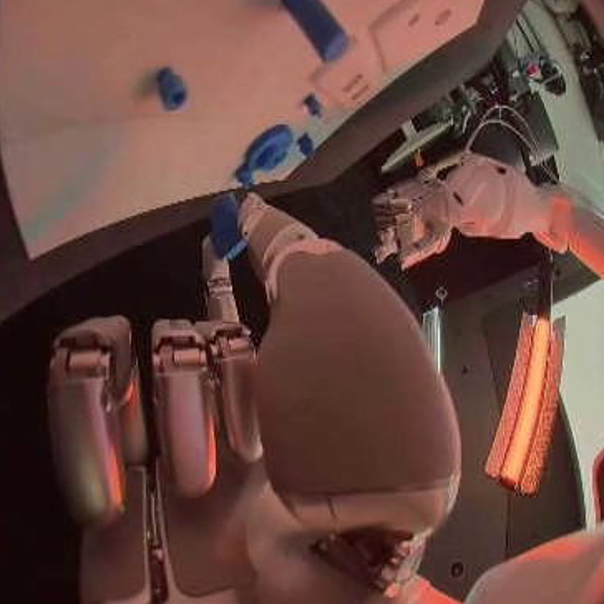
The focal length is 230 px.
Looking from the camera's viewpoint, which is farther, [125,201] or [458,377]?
[458,377]

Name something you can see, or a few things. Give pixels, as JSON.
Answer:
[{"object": "small blue peg", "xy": [228, 223]}]

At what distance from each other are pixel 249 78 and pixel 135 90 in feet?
0.26

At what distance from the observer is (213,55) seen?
0.265ft

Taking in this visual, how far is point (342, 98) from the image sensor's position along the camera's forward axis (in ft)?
0.72

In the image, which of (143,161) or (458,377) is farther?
(458,377)

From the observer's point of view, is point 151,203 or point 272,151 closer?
point 151,203

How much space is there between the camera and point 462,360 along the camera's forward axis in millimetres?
1817

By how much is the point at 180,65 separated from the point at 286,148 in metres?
0.18

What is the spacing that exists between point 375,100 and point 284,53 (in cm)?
24.8

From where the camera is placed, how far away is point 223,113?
0.14 meters

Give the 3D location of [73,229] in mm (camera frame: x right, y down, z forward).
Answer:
(-180, -47, 114)

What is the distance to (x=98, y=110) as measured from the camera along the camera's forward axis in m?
0.06

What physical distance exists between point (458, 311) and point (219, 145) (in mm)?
2956

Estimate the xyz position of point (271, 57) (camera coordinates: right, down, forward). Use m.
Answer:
(-0.015, -0.127, 0.111)

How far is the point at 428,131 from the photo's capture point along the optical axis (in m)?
1.19

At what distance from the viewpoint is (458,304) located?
2448mm

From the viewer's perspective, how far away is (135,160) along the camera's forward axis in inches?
4.55
